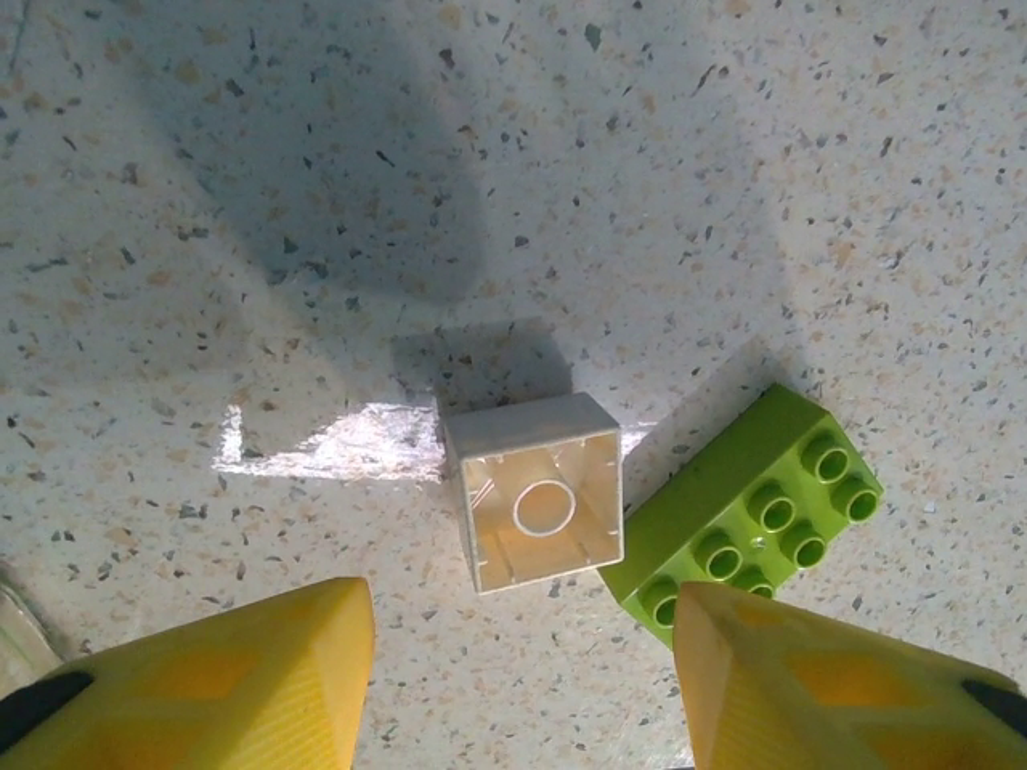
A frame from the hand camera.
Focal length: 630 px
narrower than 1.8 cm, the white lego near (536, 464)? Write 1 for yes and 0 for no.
0
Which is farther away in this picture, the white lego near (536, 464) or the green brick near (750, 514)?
the green brick
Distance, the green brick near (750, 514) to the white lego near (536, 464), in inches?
2.2 in
